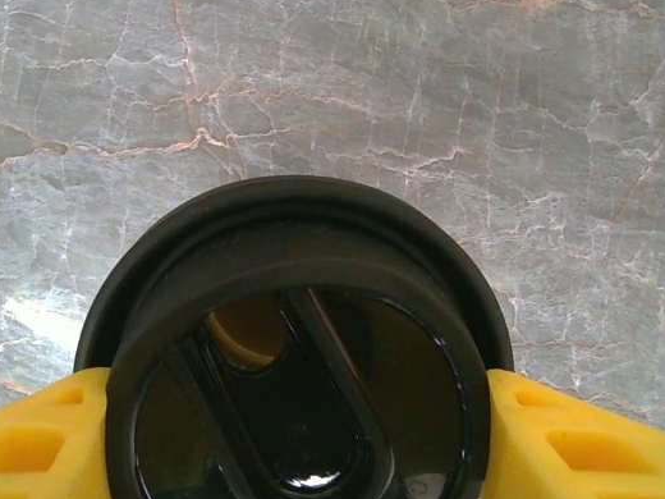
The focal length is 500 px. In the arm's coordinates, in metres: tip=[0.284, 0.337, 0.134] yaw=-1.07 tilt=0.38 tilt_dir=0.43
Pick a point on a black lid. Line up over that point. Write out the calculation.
Black lid: pixel (301, 358)
Going straight down, the gripper lands at: (307, 397)
Error right in the image ≈ -0.001 m
Error up in the image ≈ 0.007 m
Image right, in the arm's axes = (cos(yaw), sin(yaw)) = (cos(-1.07), sin(-1.07)) = (0.480, -0.877)
Image up, in the arm's axes = (-sin(yaw), cos(yaw)) = (0.877, 0.480)
Move = error right × image right + error up × image up = -0.001 × (0.480, -0.877) + 0.007 × (0.877, 0.480) = (0.006, 0.004) m
Target = tip + move = (0.284, 0.337) + (0.006, 0.004) = (0.290, 0.341) m
Distance to move = √(0.006² + 0.004²) = 0.007 m
Lined up already (within 0.02 m)? 0.007 < 0.02, so yes
